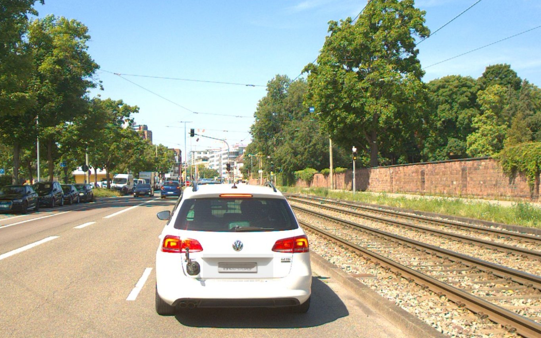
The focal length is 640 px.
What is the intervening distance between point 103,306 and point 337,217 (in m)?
18.9

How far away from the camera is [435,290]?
29.6 ft

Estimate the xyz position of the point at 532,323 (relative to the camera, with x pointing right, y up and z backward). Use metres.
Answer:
(2.57, -1.44, -6.39)

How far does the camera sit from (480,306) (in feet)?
24.9

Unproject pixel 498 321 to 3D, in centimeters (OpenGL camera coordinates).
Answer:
(244, -156, -695)

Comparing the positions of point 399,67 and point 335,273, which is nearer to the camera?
point 335,273

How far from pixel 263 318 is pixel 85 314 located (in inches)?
79.4

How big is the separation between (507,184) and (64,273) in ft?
84.0

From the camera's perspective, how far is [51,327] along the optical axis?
652cm

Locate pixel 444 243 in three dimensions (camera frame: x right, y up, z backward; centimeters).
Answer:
(400, -164, -1497)

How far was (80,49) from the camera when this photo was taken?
44.1 metres

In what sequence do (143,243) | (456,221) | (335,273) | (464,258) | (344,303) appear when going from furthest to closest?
1. (456,221)
2. (143,243)
3. (464,258)
4. (335,273)
5. (344,303)

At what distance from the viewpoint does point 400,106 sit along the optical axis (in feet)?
178

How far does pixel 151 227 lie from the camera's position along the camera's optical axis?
66.6 feet

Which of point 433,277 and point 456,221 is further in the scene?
point 456,221

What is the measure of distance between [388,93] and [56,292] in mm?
46598

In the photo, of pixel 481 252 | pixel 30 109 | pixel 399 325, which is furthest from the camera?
pixel 30 109

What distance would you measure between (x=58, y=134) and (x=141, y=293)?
50081mm

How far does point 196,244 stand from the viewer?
613 centimetres

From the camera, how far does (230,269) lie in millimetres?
6096

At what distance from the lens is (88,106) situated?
51861mm

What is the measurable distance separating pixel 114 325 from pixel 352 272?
4689 mm

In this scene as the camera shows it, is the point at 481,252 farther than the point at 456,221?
No
